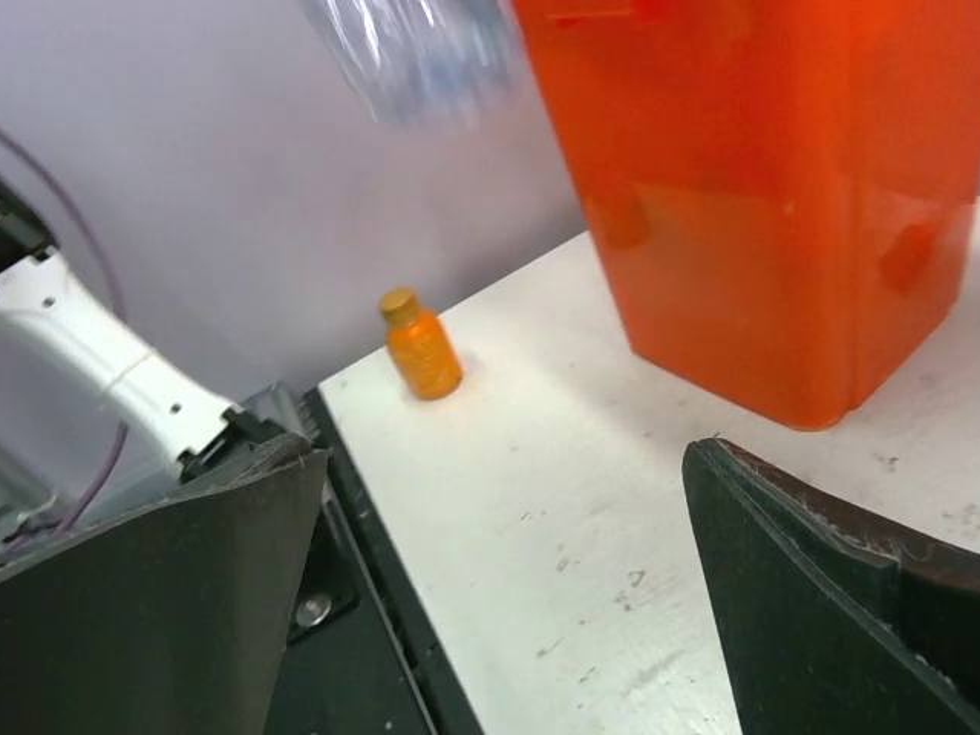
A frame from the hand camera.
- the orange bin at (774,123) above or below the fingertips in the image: above
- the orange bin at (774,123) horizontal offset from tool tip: right: 15 cm
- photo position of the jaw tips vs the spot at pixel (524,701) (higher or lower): higher
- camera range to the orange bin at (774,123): 37 cm
